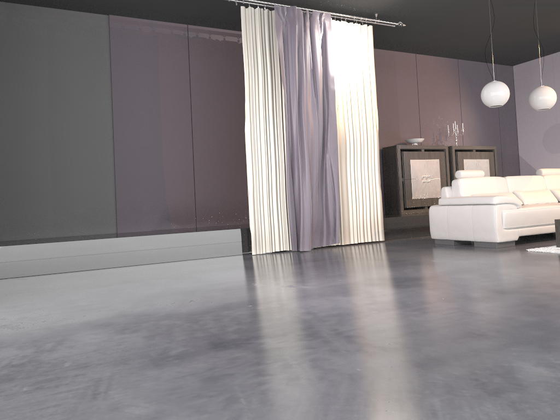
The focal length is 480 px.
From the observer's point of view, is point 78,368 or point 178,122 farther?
point 178,122

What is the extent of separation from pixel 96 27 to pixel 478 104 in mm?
6639

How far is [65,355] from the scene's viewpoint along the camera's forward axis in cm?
196

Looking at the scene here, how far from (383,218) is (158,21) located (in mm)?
3879

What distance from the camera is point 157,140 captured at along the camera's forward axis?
6180mm

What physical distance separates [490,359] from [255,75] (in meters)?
4.45

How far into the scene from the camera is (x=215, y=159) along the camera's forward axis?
6527 millimetres

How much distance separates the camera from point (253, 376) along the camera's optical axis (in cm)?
161

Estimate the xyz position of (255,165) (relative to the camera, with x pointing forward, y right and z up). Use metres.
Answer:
(5.53, -0.28, 0.24)

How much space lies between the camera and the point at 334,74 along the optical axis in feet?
19.9

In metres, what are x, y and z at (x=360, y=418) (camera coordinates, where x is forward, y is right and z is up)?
(1.26, 0.21, -0.61)

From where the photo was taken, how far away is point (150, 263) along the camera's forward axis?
5.07m

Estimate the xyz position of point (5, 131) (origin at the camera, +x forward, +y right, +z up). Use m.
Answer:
(5.43, -3.08, 0.61)

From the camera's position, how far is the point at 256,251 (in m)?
5.49

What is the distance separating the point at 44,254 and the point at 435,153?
584 centimetres

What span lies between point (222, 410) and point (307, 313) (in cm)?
117

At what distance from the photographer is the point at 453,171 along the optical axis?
315 inches

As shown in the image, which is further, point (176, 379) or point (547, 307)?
point (547, 307)

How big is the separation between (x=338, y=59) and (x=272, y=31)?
3.11 feet

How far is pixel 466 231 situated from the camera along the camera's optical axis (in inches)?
206

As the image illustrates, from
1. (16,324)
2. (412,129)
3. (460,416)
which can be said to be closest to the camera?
(460,416)

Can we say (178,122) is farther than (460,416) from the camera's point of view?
Yes

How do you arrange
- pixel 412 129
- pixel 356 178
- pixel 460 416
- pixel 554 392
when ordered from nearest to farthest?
pixel 460 416 → pixel 554 392 → pixel 356 178 → pixel 412 129
